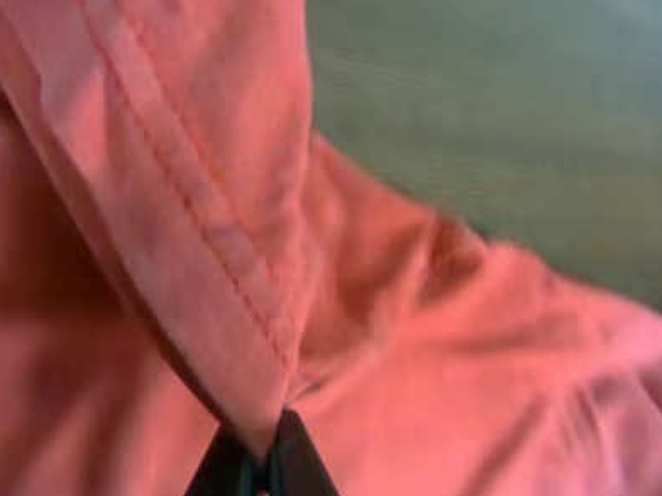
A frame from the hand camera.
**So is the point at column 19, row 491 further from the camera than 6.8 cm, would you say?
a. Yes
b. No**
a

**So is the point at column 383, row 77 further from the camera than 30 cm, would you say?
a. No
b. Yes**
a

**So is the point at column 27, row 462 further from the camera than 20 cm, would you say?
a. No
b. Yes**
a

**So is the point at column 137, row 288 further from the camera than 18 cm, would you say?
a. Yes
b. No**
b

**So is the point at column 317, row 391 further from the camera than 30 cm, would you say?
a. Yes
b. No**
b

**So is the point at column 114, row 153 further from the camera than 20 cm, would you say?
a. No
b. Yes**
a

